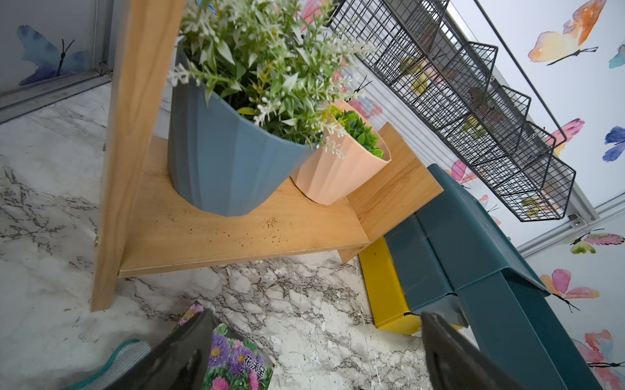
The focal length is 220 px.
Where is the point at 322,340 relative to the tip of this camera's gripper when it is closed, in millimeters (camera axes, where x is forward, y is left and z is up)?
(214, -10, -137)

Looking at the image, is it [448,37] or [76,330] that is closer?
[76,330]

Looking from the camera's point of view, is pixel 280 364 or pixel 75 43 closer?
pixel 280 364

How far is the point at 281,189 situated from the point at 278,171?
13.6cm

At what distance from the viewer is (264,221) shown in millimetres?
272

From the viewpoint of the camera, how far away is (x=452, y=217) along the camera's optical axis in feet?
1.106

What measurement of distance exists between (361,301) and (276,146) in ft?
1.120

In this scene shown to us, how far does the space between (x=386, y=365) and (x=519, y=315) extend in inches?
8.07

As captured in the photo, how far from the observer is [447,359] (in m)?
0.074

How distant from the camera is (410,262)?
0.366m

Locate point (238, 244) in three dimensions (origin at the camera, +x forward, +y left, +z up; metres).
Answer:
(0.231, 0.081, -0.045)

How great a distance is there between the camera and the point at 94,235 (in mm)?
224

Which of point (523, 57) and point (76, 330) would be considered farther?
point (523, 57)

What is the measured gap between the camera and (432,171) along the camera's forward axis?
393 millimetres

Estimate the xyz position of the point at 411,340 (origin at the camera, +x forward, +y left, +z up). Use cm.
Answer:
(42.5, -18.6, -25.7)

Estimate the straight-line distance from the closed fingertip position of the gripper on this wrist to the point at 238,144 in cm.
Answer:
12.2

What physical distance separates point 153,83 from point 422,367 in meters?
0.522

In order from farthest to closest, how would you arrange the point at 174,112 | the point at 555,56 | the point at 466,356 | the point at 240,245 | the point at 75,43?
the point at 555,56, the point at 75,43, the point at 240,245, the point at 174,112, the point at 466,356

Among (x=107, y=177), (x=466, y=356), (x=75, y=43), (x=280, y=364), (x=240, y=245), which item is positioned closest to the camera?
(x=466, y=356)

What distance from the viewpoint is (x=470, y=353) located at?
2.69 inches

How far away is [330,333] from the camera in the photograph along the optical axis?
325 mm

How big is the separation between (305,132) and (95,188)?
0.836ft

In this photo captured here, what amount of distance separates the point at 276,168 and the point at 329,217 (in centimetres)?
19.1

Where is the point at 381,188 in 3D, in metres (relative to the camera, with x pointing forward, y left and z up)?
(0.388, -0.117, 0.018)

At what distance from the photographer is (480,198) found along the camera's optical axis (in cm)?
64.5

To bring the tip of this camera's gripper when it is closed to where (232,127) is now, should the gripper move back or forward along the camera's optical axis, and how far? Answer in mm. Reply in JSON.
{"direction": "forward", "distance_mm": 56}

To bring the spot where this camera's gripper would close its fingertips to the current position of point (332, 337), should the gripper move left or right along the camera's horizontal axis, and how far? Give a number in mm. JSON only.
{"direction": "right", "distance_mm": 25}
